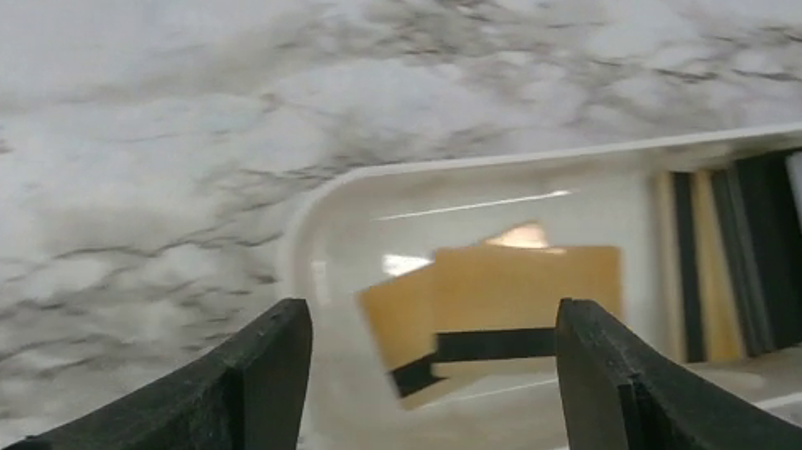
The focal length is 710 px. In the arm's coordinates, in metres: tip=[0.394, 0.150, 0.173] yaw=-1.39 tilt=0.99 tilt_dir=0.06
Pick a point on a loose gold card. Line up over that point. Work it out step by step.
Loose gold card: pixel (505, 294)
Where the gripper would land: (380, 305)
Gap right in the picture ≈ 0.054 m
Gap up in the picture ≈ 0.004 m
Picture right, in the arm's axes = (cos(yaw), sin(yaw)) = (cos(-1.39), sin(-1.39)) = (0.180, -0.984)
Picture up, in the arm's axes = (-sin(yaw), cos(yaw)) = (0.984, 0.180)
Move = gap right · picture right + gap up · picture up = 0.054 · (0.180, -0.984) + 0.004 · (0.984, 0.180) = (0.014, -0.052) m
Goal = tip + move = (0.394, 0.150) + (0.014, -0.052) = (0.408, 0.098) m
Distance to move = √(0.014² + (-0.052)²) = 0.054 m
Lined up before moving (within 0.02 m)? 0.054 ≥ 0.02, so no
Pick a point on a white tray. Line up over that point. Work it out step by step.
White tray: pixel (308, 245)
Where the gripper would land: (380, 305)
Gap right in the picture ≈ -0.030 m
Gap up in the picture ≈ 0.025 m
Picture right, in the arm's axes = (cos(yaw), sin(yaw)) = (cos(-1.39), sin(-1.39)) = (0.180, -0.984)
Picture up, in the arm's axes = (-sin(yaw), cos(yaw)) = (0.984, 0.180)
Move = gap right · picture right + gap up · picture up = -0.030 · (0.180, -0.984) + 0.025 · (0.984, 0.180) = (0.019, 0.034) m
Goal = tip + move = (0.394, 0.150) + (0.019, 0.034) = (0.413, 0.184) m
Distance to move = √(0.019² + 0.034²) = 0.039 m
Lined up before moving (within 0.02 m)? 0.039 ≥ 0.02, so no
